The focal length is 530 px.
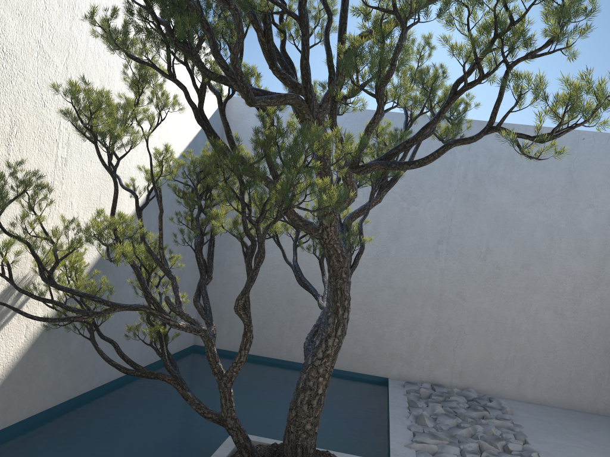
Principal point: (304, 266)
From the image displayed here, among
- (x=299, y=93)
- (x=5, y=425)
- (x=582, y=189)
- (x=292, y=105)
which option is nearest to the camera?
(x=292, y=105)

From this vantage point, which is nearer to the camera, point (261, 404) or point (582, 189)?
point (261, 404)

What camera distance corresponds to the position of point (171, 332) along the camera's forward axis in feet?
16.8

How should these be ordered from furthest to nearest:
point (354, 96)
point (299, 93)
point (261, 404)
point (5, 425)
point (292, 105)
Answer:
point (261, 404), point (5, 425), point (299, 93), point (292, 105), point (354, 96)

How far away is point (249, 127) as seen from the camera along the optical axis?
18.7ft

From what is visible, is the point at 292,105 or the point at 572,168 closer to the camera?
the point at 292,105

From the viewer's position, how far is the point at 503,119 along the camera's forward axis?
1.66 m

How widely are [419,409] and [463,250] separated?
70.7 inches

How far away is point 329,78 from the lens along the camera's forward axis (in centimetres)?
214

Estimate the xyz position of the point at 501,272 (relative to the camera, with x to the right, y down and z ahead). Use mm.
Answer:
(1989, 62, 5324)

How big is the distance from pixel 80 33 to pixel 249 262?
1.88 m

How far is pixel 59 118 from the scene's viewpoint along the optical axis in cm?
302

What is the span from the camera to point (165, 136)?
4397mm

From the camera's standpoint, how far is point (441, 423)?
13.4 feet

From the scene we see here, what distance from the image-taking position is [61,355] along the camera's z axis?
11.1 feet

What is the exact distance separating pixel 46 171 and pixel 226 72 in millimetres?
1615

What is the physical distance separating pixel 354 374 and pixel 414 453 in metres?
2.16

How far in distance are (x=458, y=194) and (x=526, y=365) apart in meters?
1.86

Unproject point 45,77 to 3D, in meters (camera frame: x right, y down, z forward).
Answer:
(-1.40, -1.03, 2.85)

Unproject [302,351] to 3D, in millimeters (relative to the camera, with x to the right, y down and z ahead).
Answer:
(-29, 915, 5645)

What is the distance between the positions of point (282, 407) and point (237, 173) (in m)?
2.55

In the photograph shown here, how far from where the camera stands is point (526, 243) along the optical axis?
529 centimetres

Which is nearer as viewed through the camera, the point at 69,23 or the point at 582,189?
the point at 69,23
